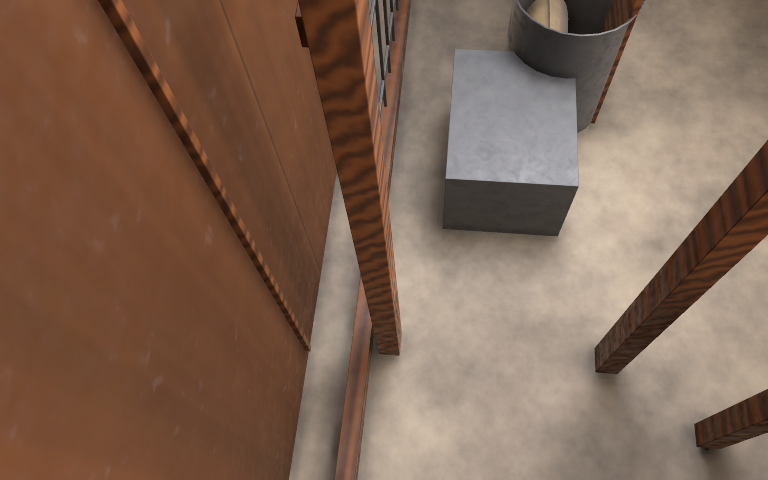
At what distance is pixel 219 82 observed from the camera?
1.01m

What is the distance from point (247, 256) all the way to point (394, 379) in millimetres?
747

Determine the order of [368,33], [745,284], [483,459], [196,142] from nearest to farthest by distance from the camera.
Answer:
[368,33]
[196,142]
[483,459]
[745,284]

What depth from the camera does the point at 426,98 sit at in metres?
2.22

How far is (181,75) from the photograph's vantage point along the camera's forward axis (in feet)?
2.85

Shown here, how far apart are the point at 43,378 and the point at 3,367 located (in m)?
0.06

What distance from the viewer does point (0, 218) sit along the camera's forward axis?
0.53 m

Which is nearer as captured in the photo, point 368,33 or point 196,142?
point 368,33

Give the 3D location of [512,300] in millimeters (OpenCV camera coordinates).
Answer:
(374, 176, 1884)

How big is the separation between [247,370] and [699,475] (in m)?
1.19

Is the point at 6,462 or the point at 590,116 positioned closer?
the point at 6,462

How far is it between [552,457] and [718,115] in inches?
49.34

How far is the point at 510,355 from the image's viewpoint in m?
1.81

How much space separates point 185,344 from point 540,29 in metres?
1.28

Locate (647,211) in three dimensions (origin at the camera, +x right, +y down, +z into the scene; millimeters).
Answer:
(808, -87, 1984)

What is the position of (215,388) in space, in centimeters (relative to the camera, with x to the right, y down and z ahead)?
(-28.3, 24.9, 108.5)

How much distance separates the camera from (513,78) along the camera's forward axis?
1.86 m

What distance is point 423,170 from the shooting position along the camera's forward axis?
2093 mm

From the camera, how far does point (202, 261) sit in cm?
98.8

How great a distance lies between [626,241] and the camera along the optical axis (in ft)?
6.38

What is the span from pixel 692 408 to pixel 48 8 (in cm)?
173.3

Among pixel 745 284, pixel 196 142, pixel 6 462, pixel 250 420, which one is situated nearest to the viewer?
pixel 6 462
